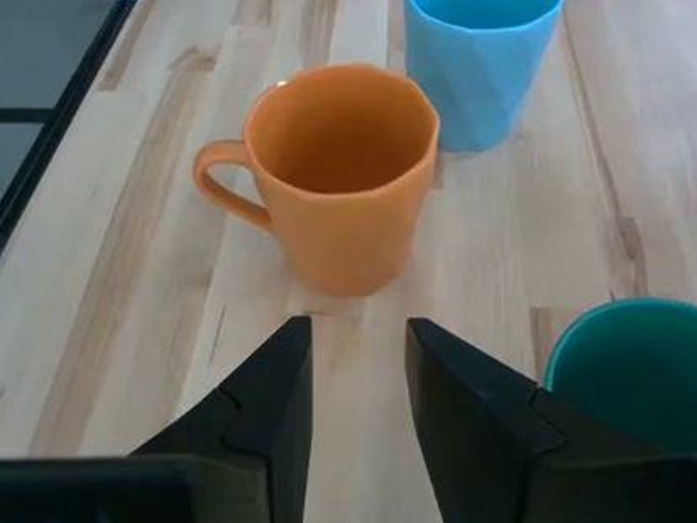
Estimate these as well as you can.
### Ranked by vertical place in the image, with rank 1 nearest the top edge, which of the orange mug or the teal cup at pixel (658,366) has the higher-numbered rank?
The teal cup

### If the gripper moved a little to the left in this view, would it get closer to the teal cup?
No

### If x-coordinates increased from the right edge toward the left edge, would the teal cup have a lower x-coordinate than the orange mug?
Yes

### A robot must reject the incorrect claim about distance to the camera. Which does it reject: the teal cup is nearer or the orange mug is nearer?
The orange mug is nearer

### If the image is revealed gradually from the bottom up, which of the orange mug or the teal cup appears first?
The teal cup

